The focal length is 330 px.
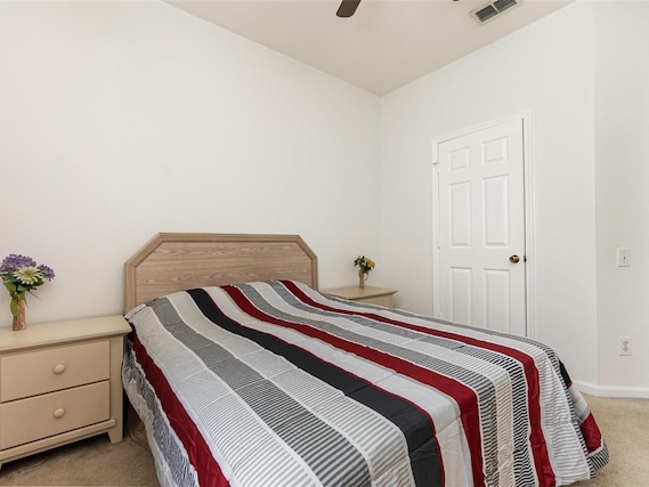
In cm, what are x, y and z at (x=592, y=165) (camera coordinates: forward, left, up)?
(225, -182, 53)

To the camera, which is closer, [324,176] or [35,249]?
[35,249]

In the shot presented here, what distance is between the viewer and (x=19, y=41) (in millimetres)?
1892

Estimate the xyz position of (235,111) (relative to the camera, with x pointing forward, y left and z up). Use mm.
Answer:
(2668, 704, 1050)

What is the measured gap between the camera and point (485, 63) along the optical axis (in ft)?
9.18

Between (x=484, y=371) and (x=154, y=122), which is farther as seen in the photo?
(x=154, y=122)

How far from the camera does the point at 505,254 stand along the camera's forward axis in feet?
8.74

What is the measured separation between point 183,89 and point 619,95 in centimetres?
301

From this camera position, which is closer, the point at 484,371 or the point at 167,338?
the point at 484,371

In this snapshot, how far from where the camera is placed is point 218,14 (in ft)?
8.03

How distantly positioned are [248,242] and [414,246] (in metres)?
1.67

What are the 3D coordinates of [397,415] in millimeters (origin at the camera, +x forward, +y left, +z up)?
(865, -190, -447)

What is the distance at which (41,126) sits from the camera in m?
1.94

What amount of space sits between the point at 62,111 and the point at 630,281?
3756mm

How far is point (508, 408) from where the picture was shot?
112 cm

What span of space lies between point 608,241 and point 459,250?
1035 millimetres

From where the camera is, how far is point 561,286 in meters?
2.39

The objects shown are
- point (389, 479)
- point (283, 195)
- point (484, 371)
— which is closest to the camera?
point (389, 479)

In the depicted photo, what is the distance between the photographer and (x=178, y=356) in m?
1.36

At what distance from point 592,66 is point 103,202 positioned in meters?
3.34

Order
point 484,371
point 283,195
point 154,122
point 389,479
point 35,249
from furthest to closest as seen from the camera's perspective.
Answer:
point 283,195, point 154,122, point 35,249, point 484,371, point 389,479

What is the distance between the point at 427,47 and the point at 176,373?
9.87 feet

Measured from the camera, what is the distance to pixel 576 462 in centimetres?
127
